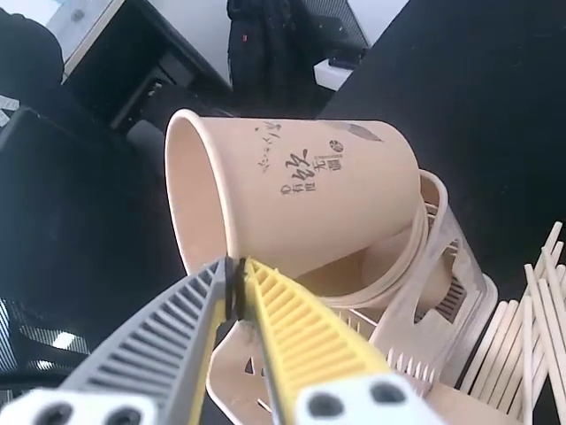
(1) Quick one: depth of pixel (516, 382)? A rough figure will do. Don't use digits.
Solution: twenty-seven centimetres
(2) Figure out whether pixel (168, 382) or pixel (560, 205) is nearer the camera.
Solution: pixel (168, 382)
(3) Of the two, pixel (129, 405) and pixel (470, 307), which is closest to the camera?
Solution: pixel (129, 405)
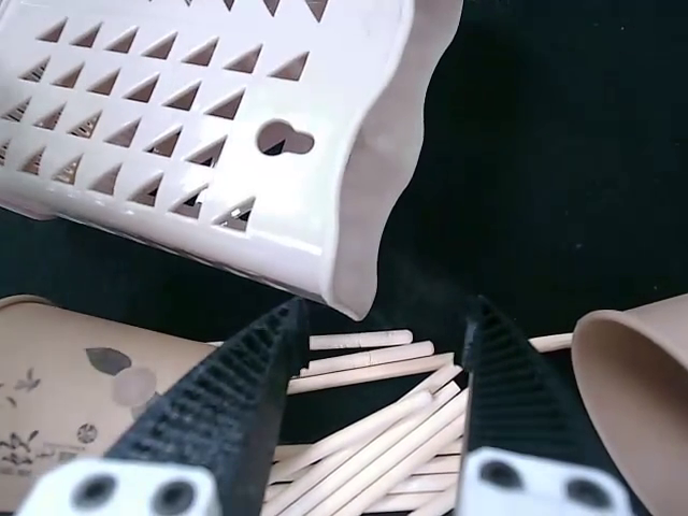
(4) Quick one: depth of pixel (503, 476)? A rough figure will do. Don't use digits.
Solution: eight centimetres
(5) Figure out whether pixel (253, 144) or pixel (189, 335) is nearer the camera.
Solution: pixel (253, 144)
(6) Of the two, pixel (130, 346) and pixel (219, 427), which is closest to the camera?
Solution: pixel (219, 427)
